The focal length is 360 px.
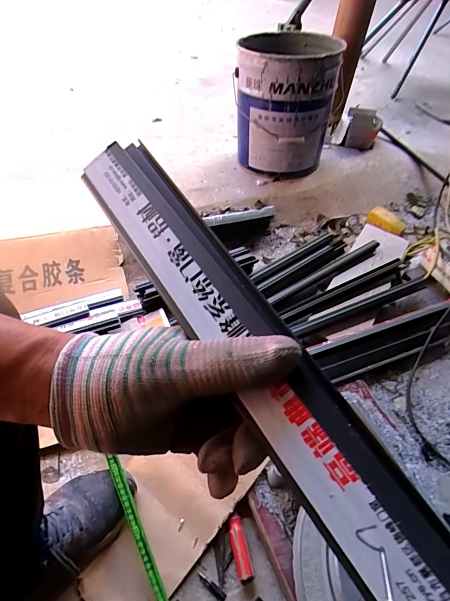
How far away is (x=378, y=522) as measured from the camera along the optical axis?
15.6cm

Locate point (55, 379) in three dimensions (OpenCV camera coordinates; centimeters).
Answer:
(-9.4, 4.4, 19.9)

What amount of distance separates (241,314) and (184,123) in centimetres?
133.5

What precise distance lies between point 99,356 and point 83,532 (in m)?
0.47

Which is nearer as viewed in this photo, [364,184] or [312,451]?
[312,451]

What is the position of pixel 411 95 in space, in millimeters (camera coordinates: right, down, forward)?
(822, -900, 1576)

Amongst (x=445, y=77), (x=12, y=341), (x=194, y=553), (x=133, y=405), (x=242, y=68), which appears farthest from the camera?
(x=445, y=77)

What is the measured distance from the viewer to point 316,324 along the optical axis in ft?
2.67

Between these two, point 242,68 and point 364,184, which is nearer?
point 242,68

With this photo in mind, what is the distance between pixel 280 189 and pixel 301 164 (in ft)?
0.35

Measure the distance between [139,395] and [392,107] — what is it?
1.76m

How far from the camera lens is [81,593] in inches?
20.71

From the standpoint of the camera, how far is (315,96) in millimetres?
937

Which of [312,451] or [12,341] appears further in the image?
[12,341]

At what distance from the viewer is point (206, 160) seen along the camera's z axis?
3.883ft

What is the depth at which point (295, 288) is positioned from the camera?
886 millimetres

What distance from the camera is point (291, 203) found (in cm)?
103.3

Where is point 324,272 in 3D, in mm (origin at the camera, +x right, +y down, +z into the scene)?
(257, -71, 920)

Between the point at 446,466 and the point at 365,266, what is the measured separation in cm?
48.3

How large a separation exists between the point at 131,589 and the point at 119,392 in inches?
20.38

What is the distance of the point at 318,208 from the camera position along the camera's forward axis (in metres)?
1.05

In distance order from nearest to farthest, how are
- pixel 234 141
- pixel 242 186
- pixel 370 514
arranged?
pixel 370 514
pixel 242 186
pixel 234 141

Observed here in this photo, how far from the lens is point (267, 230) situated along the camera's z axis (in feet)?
3.23
